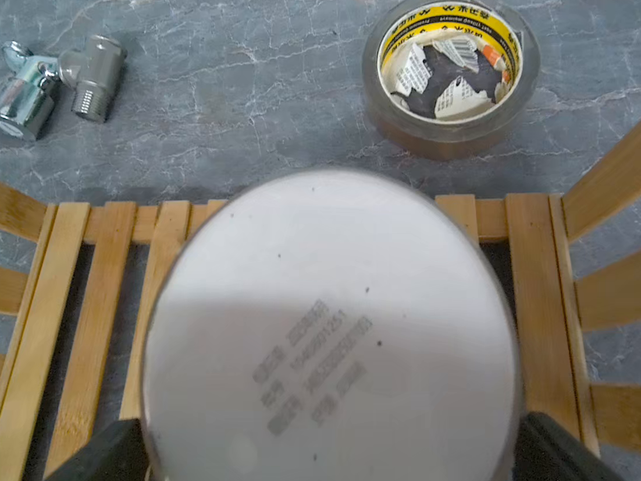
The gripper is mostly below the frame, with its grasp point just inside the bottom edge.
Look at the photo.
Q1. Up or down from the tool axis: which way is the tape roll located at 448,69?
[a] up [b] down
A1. [a]

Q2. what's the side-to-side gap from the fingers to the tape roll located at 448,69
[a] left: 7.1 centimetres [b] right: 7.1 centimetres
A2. [b]

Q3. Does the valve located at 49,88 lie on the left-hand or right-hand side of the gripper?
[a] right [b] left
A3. [b]

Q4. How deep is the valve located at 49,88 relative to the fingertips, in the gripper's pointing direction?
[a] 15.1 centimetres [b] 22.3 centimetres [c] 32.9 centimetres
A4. [b]

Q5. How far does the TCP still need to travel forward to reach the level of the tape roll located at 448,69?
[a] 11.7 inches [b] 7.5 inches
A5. [b]

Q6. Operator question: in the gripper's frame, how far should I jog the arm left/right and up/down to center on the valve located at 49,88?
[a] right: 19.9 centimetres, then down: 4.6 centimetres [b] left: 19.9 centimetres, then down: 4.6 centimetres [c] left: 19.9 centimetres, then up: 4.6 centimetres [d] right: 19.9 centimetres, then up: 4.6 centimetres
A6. [c]

